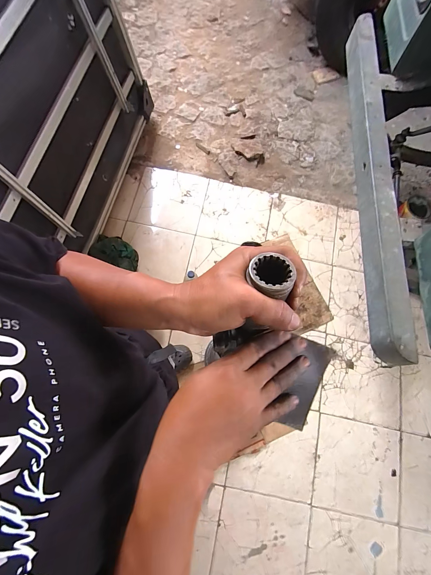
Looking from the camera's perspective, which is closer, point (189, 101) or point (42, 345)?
point (42, 345)

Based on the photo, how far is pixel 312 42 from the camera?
2.049 m

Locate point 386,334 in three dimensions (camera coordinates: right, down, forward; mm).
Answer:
(525, 151, 788)

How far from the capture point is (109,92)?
52.59 inches

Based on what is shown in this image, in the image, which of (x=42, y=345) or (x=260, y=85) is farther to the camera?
(x=260, y=85)

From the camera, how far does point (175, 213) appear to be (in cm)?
160.8

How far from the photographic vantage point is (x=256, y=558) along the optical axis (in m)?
1.014

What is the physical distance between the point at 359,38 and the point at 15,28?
137.9cm

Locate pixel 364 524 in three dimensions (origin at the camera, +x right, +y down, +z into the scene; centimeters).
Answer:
(67.1, 107.2, 107.7)

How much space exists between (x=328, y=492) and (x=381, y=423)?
40.9 cm

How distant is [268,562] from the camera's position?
1010 millimetres

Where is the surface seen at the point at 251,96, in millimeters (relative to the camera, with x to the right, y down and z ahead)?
(252, -1314, 1932)

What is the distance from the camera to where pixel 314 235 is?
160.0 centimetres

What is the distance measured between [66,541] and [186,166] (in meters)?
1.820

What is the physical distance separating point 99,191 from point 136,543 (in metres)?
1.535

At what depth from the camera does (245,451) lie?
1.152m

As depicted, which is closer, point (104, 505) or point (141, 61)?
point (104, 505)

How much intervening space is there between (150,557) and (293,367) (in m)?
0.194

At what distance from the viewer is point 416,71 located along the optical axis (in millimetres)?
1113

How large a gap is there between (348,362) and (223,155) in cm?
143.5

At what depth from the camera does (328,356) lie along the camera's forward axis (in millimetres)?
283

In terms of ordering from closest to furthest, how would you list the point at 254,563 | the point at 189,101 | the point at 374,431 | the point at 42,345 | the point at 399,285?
the point at 42,345
the point at 399,285
the point at 254,563
the point at 374,431
the point at 189,101

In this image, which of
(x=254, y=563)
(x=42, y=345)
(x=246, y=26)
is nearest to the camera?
(x=42, y=345)
